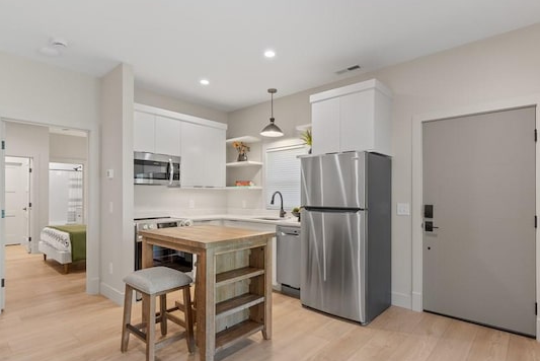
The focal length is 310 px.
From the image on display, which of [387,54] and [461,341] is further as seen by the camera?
[387,54]

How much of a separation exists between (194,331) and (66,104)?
3.06 metres

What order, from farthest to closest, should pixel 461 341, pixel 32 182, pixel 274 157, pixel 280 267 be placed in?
pixel 32 182 > pixel 274 157 > pixel 280 267 > pixel 461 341

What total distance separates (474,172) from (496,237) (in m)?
0.64

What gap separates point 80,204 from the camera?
27.1 feet

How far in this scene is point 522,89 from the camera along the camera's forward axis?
2742 millimetres

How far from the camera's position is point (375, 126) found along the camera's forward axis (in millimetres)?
3150

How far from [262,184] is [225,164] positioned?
0.74 meters

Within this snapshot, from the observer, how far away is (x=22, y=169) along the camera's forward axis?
7.45 m

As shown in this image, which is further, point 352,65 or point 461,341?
point 352,65

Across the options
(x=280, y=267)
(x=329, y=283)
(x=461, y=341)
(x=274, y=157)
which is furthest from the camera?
(x=274, y=157)

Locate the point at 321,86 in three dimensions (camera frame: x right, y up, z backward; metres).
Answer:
(0.72, 1.28, -4.28)

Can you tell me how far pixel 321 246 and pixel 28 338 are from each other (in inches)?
111

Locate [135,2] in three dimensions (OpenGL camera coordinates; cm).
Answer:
(-105, 139, -247)

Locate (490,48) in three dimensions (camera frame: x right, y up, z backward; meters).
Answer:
(2.09, 1.24, -2.92)

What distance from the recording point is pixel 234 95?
4722mm

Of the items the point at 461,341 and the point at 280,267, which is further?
the point at 280,267

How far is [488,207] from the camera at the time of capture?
287 cm

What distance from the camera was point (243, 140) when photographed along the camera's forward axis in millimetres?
5085

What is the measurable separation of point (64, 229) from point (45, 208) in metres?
2.32

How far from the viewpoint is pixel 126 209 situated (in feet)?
11.5

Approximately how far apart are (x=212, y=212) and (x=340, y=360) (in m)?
3.49

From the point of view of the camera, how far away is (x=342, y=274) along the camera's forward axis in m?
3.09
